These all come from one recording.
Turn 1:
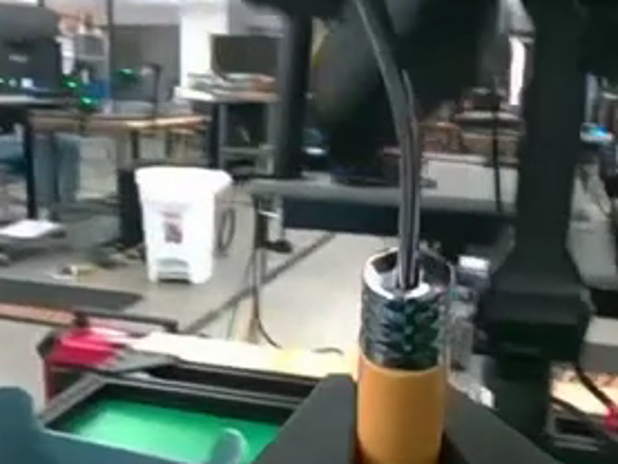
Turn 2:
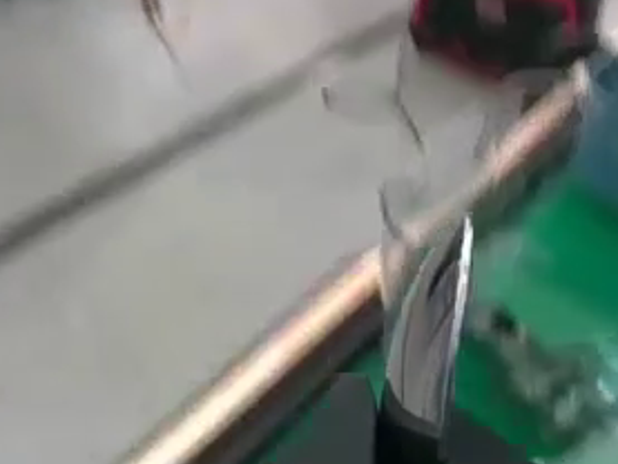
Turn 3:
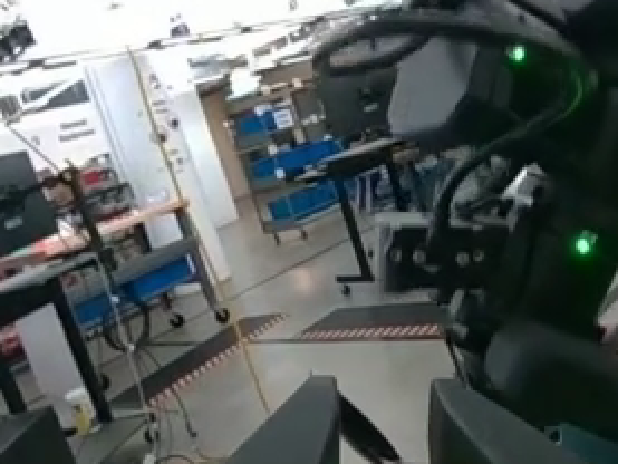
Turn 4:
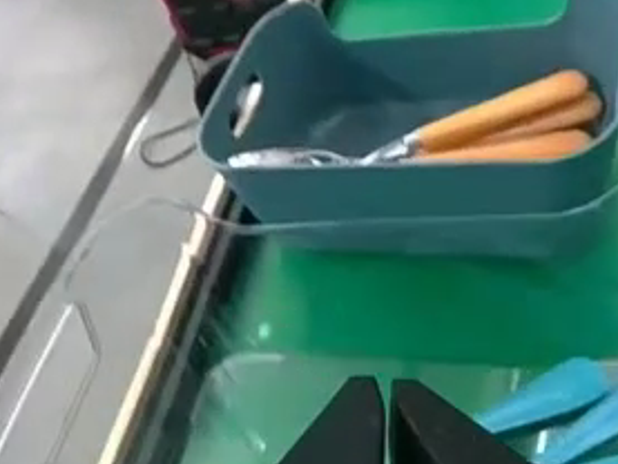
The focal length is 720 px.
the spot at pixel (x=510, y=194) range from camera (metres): 0.30
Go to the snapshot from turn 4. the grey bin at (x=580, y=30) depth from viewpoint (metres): 0.38
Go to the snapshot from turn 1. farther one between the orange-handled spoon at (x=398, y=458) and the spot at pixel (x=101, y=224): spot at pixel (x=101, y=224)
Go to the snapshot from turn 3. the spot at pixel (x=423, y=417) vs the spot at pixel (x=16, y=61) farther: spot at pixel (x=16, y=61)
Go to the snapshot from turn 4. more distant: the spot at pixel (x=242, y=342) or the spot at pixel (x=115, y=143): spot at pixel (x=115, y=143)
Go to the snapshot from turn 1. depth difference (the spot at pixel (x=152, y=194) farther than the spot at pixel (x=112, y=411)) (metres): 3.14
